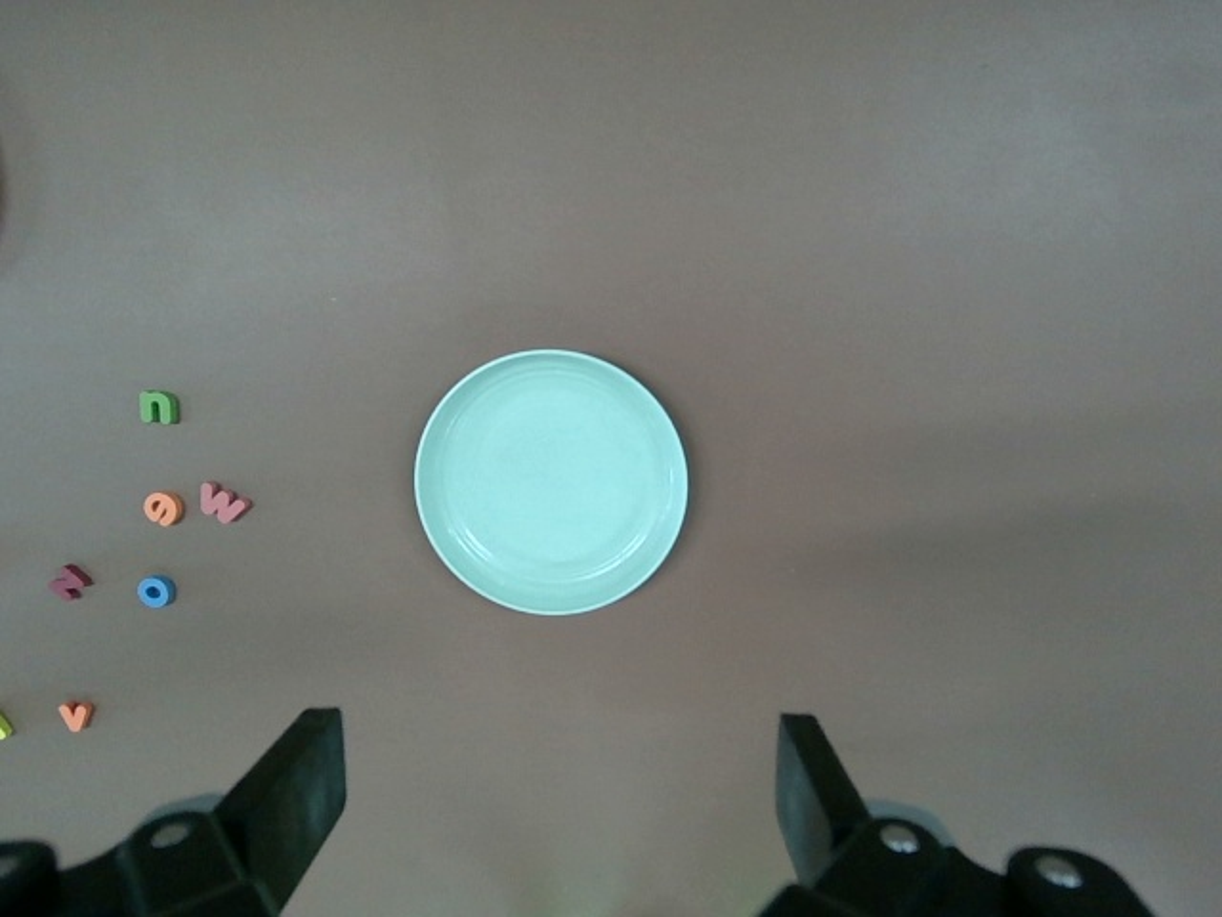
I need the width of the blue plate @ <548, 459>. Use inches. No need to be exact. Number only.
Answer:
8
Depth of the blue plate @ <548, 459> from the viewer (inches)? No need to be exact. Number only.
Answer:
22
